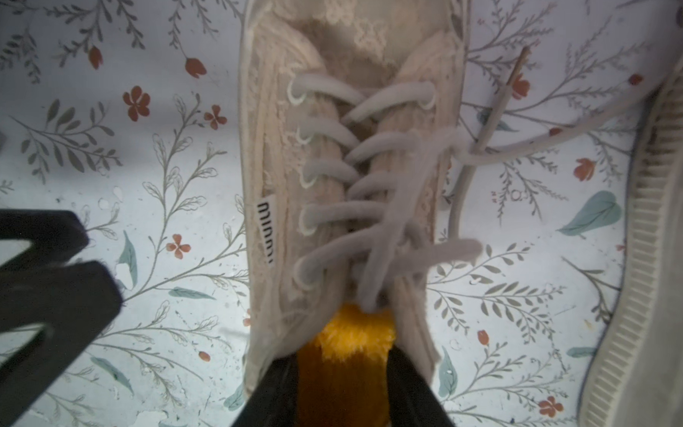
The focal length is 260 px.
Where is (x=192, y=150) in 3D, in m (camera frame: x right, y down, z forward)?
(-0.087, -0.034, 0.150)

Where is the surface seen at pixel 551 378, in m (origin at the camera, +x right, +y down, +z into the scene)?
(0.131, 0.096, 0.159)

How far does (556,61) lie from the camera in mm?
134

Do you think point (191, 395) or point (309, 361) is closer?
point (309, 361)

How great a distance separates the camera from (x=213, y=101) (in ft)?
0.476

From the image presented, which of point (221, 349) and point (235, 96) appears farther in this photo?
point (221, 349)

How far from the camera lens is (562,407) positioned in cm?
16.1

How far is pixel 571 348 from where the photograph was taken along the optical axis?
0.156 meters

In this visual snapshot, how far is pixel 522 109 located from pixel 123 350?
0.917 ft

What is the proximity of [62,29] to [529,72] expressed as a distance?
10.10 inches

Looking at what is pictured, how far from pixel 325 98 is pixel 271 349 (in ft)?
0.267

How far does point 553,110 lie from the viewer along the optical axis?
13.8cm

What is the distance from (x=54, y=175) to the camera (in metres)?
0.155

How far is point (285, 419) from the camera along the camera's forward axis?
75 millimetres

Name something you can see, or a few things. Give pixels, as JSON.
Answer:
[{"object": "orange fuzzy insole", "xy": [356, 331]}, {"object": "cream lace sneaker", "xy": [280, 156]}]

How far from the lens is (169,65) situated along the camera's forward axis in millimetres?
144

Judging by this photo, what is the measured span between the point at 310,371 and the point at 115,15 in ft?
0.643

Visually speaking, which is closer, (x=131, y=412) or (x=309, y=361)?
(x=309, y=361)
